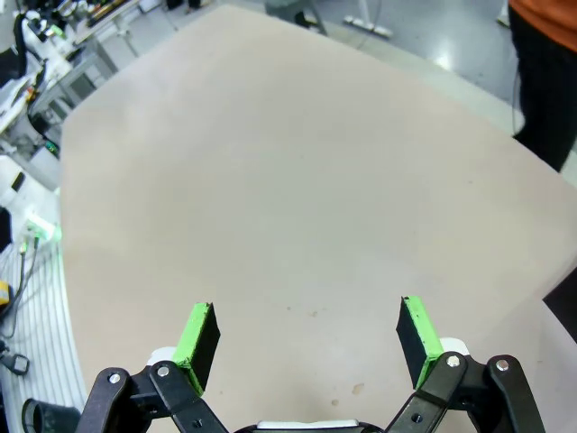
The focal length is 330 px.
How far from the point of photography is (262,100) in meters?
0.491

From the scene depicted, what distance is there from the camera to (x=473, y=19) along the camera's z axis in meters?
1.964

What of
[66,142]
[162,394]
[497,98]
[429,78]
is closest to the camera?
[162,394]

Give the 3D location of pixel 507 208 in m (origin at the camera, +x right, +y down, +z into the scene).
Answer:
(0.224, -0.016, 0.285)

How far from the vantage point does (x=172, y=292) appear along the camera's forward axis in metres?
0.357

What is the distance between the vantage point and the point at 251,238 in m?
0.363

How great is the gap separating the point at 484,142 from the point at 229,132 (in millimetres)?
351

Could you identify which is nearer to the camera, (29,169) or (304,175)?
(304,175)

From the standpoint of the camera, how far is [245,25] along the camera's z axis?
26.92 inches

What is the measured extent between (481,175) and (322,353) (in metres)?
0.249

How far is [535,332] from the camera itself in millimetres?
219

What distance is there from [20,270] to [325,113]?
922 millimetres

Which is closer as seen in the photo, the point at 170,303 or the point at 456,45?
the point at 170,303

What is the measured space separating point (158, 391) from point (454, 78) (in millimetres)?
2104

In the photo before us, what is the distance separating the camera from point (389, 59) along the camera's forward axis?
6.277 feet

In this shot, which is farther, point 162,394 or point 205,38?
point 205,38

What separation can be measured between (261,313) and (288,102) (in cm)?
31.2

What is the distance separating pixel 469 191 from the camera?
309 mm

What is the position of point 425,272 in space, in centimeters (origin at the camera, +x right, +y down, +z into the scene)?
(12.7, 4.4, 28.3)

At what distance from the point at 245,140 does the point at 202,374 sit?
0.386m

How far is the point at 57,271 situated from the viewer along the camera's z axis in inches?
26.02

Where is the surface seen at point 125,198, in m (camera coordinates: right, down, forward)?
(-0.256, -0.041, 0.475)

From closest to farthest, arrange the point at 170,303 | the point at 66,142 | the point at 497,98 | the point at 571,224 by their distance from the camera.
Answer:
the point at 571,224, the point at 170,303, the point at 66,142, the point at 497,98
